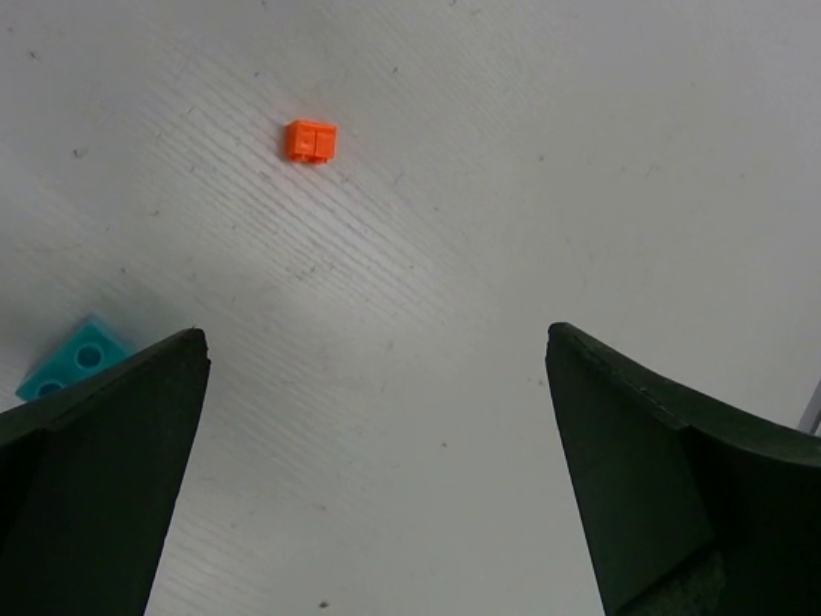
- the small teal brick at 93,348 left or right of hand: left
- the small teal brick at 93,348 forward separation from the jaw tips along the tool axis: 2.3 centimeters
